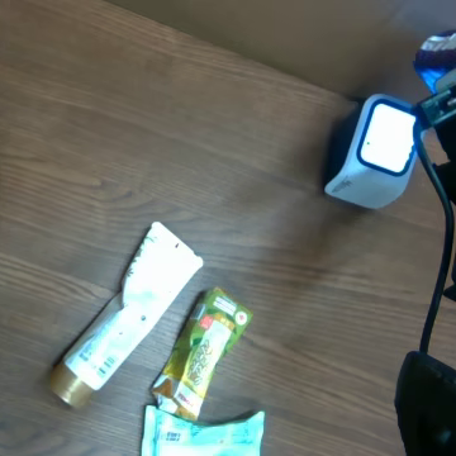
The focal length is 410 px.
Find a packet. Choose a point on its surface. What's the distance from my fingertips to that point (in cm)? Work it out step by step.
Where the fingertips would meet: at (170, 375), depth ≈ 9.5 cm
Packet: at (218, 321), depth ≈ 44.1 cm
Forward = object depth - fingertip depth = 44.1 - 9.5 = 34.6 cm
Right of the fingertips ≈ 4.8 cm
Down from the fingertips ≈ 6.4 cm
Straight-line distance = √(forward² + right² + down²) = √(34.6² + 4.8² + 6.4²) = 35.5 cm
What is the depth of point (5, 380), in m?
0.43
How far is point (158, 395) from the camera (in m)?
0.43
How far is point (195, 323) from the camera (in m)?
0.45
